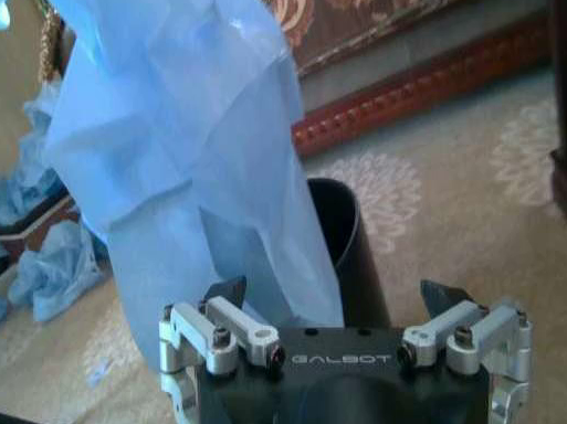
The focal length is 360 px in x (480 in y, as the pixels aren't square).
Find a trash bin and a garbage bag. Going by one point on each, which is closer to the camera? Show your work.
Trash bin: pixel (335, 201), depth: about 45.0 cm
Garbage bag: pixel (55, 275), depth: about 114.5 cm
Comparison: 45.0 < 114.5
Closer to the camera: trash bin
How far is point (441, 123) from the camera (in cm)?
98.7
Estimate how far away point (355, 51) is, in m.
0.890
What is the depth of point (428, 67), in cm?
90.5
